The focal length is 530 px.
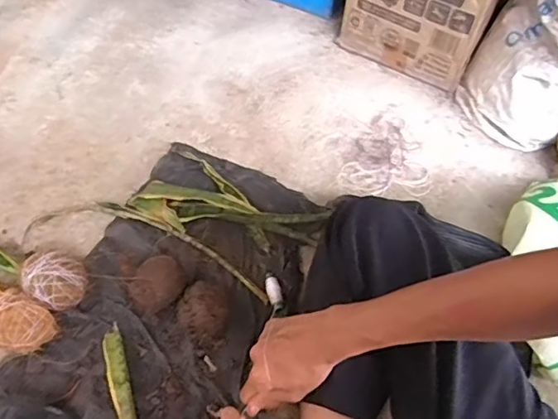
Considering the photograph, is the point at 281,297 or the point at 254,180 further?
the point at 254,180

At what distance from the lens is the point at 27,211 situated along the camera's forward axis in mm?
786

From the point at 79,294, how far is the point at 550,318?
1.730 ft

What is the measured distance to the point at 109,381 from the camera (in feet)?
2.018

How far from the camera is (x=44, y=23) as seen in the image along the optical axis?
1.044 meters

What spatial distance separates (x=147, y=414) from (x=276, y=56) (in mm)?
677

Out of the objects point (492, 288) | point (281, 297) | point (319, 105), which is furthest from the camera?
point (319, 105)

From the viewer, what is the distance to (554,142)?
0.869 m

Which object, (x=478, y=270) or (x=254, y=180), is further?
(x=254, y=180)

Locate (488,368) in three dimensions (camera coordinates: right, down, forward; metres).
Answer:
(0.207, 0.156, 0.523)

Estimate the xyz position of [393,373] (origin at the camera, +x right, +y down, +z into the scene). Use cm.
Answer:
(12.2, 17.4, 56.2)

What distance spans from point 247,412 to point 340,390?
10.2 cm

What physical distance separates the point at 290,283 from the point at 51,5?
2.596ft

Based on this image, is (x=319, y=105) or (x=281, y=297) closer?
(x=281, y=297)

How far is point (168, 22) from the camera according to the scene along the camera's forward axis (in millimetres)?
1056

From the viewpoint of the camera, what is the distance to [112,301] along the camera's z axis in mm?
698

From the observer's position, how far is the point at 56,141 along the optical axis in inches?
34.37

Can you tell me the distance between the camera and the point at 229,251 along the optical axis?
0.746 meters

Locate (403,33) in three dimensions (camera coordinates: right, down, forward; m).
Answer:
(0.220, -0.311, 0.936)

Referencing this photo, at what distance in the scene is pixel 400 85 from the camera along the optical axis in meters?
0.970

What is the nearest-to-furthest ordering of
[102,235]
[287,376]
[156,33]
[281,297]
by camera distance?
[287,376] < [281,297] < [102,235] < [156,33]

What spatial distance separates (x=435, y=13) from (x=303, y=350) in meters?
0.623

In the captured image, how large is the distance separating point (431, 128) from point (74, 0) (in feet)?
2.504
